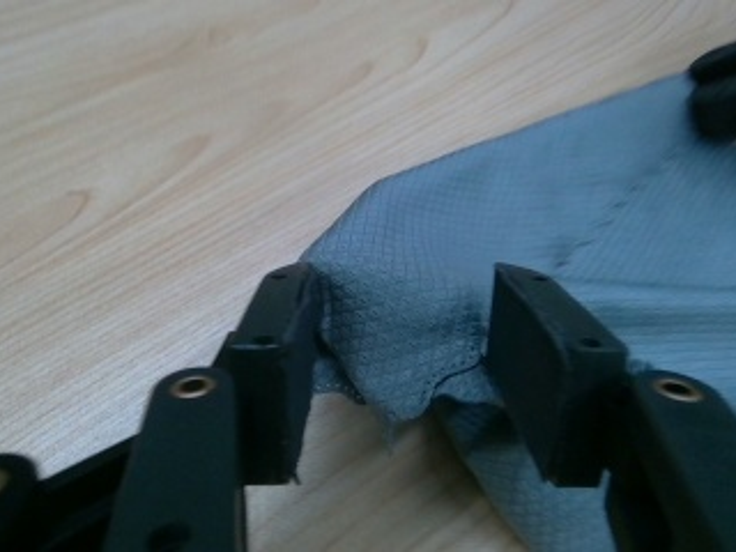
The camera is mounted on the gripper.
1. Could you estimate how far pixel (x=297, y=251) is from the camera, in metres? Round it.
The depth is 0.17 metres.
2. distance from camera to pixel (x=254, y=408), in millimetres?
Close to 72 millimetres.
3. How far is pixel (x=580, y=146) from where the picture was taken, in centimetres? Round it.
About 20 centimetres.
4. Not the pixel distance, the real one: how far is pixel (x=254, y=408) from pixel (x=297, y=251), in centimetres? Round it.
Roughly 11 centimetres.
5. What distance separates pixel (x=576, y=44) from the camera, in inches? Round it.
The camera is 10 inches from pixel (x=576, y=44).
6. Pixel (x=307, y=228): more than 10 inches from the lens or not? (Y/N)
N
